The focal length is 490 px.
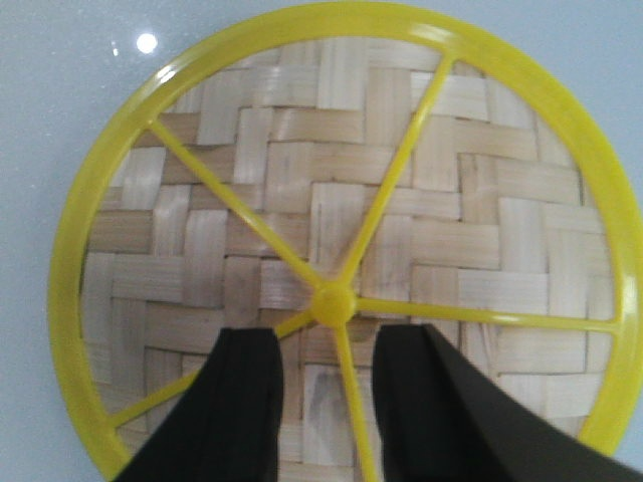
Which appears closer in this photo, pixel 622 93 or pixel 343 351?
pixel 343 351

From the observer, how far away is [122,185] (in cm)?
18.4

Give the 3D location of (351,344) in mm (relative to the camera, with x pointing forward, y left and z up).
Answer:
(160, -11, -37)

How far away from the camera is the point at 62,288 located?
7.30 inches

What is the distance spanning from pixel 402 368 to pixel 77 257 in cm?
13.9

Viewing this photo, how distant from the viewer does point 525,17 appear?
0.20 metres

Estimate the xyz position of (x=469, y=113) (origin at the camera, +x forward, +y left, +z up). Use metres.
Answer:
(0.175, -0.053, 0.041)

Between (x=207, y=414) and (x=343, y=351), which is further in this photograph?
(x=343, y=351)

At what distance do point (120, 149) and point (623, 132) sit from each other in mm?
196

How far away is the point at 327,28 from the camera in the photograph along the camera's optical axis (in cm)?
18.4

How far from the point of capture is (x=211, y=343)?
0.17 meters

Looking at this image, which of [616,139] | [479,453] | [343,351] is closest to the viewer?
[479,453]

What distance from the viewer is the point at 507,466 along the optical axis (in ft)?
0.22

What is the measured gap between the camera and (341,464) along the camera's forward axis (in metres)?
0.16

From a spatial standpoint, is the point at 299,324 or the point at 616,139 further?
the point at 616,139

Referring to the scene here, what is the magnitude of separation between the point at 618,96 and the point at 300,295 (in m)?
0.15

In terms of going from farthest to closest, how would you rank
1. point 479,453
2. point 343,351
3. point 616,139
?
point 616,139, point 343,351, point 479,453

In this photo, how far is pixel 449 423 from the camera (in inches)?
3.22

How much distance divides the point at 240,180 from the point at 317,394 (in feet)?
0.25

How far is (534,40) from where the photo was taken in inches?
7.97

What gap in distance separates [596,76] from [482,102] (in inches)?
2.39

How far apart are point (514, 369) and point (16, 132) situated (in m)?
0.22

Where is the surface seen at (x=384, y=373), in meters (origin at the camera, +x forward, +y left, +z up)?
(0.099, -0.013, -0.029)
